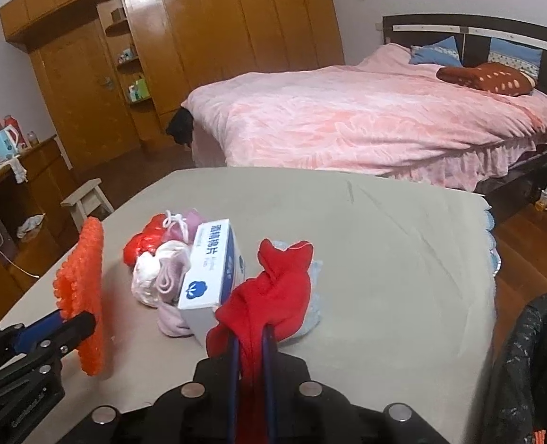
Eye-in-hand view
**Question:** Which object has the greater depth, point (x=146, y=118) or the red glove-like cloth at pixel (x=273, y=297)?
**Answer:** point (x=146, y=118)

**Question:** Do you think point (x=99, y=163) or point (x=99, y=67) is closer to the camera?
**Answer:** point (x=99, y=67)

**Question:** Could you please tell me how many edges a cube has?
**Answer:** Twelve edges

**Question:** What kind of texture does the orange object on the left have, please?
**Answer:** A bumpy, fuzzy texture

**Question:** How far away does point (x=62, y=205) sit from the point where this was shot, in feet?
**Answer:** 5.0

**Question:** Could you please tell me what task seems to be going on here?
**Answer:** Picking up a red cloth

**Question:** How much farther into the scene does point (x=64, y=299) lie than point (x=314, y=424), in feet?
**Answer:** 0.3

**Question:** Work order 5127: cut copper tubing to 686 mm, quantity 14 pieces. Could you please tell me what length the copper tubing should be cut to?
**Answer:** The copper tubing should be cut to 686 mm.

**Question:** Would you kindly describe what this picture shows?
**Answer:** A gripper holds a red cloth over a table with a small box and bundled fabrics, in a room with a pink-covered bed and wooden cabinets.

